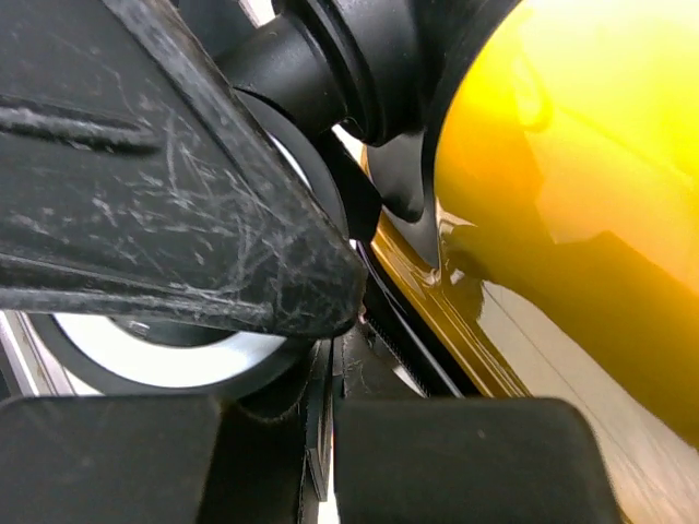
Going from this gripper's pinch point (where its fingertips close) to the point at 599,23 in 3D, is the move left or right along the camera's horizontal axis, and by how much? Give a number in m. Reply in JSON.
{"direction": "right", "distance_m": 0.044}

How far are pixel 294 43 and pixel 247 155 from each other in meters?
0.047

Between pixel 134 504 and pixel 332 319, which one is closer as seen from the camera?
pixel 134 504

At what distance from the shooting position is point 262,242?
6.2 centimetres

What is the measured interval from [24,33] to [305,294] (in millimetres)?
49

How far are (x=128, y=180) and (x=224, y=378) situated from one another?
0.125ft

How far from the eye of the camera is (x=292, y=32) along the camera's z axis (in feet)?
0.304

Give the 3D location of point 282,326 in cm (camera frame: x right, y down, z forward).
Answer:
(-1.1, 1.1, 6.8)

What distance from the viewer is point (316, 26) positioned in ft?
0.298

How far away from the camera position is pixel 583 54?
0.223 feet

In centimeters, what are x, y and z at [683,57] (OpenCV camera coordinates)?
(4.9, -2.9, 6.2)

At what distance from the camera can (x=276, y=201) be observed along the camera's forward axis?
61 mm

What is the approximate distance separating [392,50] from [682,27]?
5.0cm

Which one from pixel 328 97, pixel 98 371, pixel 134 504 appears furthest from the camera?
pixel 328 97

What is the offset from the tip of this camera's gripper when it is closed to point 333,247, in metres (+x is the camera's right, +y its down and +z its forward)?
(0.003, -0.021, -0.085)

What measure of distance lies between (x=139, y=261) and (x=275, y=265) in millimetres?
19

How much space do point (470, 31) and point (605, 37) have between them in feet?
0.077

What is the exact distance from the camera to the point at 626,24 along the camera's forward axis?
2.55 inches

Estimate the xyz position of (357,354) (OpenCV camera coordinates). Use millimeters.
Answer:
(2, 22, 101)

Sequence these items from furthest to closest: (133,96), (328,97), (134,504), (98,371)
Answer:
1. (328,97)
2. (98,371)
3. (133,96)
4. (134,504)

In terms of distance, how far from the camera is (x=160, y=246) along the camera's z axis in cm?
6.0

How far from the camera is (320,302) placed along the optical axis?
0.222ft

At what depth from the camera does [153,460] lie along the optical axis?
30 millimetres

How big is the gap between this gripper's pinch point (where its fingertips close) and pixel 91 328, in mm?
83

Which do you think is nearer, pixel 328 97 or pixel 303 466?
pixel 303 466
